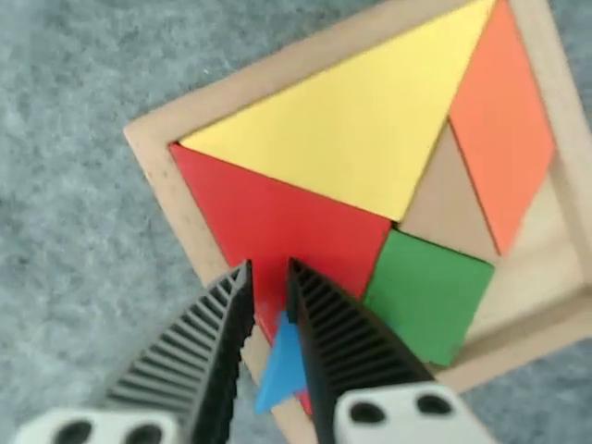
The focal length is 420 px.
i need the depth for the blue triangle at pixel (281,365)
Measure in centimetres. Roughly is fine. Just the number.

12

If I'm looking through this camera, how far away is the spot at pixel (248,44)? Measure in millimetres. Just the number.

115

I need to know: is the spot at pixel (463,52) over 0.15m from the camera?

No.

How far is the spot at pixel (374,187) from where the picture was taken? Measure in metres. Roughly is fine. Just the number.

0.12

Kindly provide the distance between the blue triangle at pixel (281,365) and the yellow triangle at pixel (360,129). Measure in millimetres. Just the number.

71

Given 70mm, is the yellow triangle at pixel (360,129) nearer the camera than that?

No.

